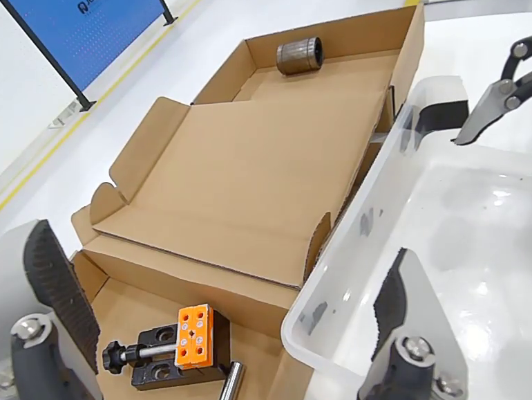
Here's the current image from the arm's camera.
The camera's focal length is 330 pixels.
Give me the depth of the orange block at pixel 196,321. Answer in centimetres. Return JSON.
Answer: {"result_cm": 31.4}
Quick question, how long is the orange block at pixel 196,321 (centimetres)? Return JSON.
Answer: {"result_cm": 5.6}
